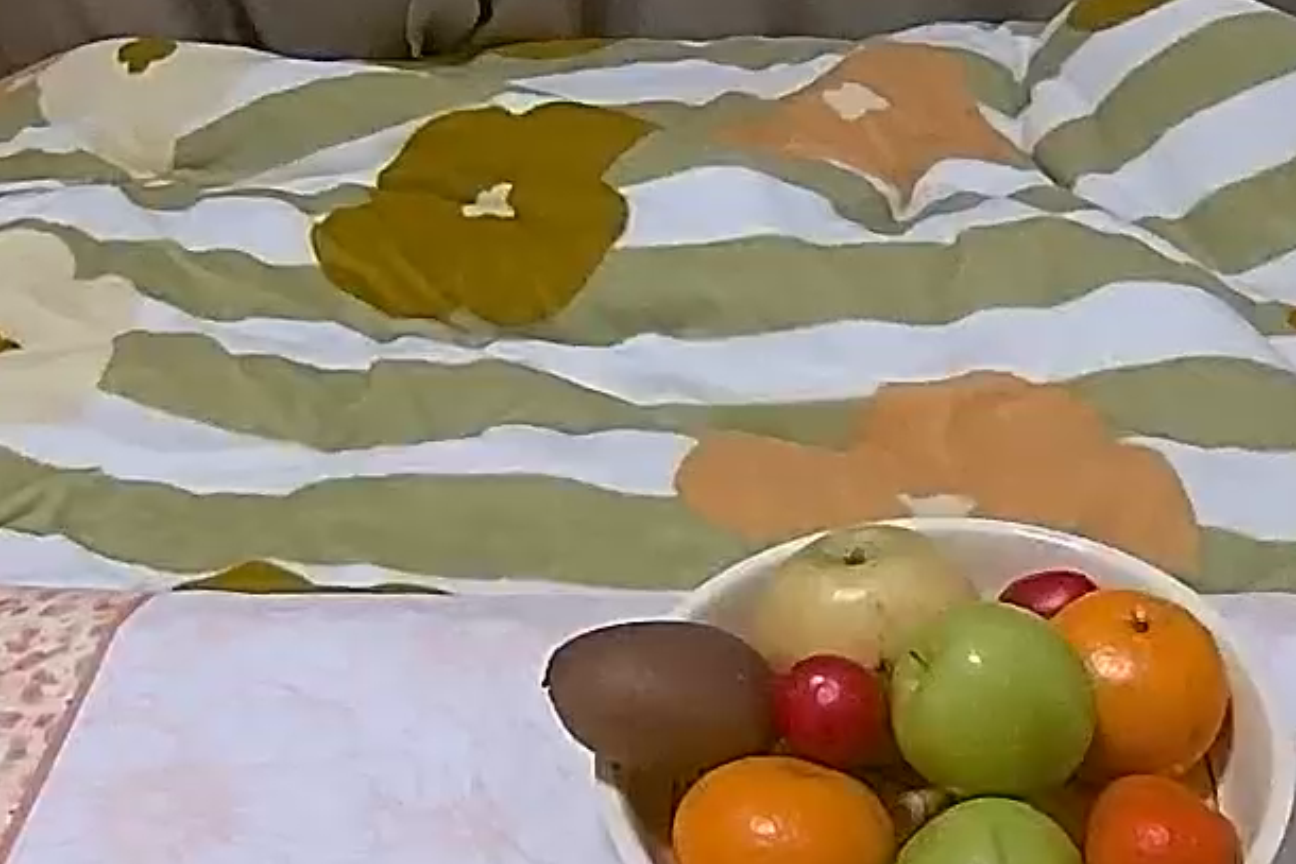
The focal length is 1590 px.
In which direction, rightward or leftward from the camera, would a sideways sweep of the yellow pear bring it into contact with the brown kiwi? leftward
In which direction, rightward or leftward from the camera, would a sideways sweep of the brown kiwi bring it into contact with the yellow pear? rightward
